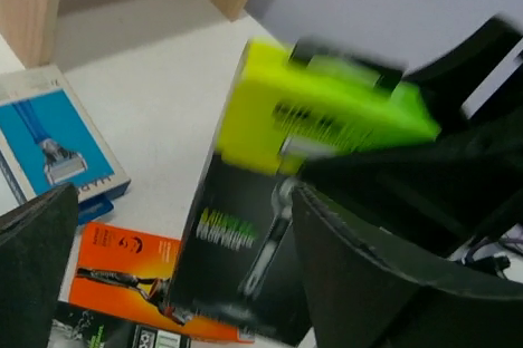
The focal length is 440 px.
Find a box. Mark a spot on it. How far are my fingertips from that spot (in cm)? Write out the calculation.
Where the fingertips would meet: pixel (186, 192), depth ~ 14.9 cm
Box: pixel (43, 137), depth ~ 49.3 cm
Forward = object depth - fingertip depth = 49.3 - 14.9 = 34.4 cm
Right of the fingertips ~ -17.2 cm
Down from the fingertips ~ -2.2 cm
Straight-line distance = sqrt(forward**2 + right**2 + down**2) = sqrt(34.4**2 + (-17.2)**2 + (-2.2)**2) = 38.5 cm
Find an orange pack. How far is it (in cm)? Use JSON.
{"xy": [125, 266], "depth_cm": 45.1}
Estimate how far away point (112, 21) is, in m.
0.69
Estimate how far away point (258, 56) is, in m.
0.21
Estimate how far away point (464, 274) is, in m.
0.08
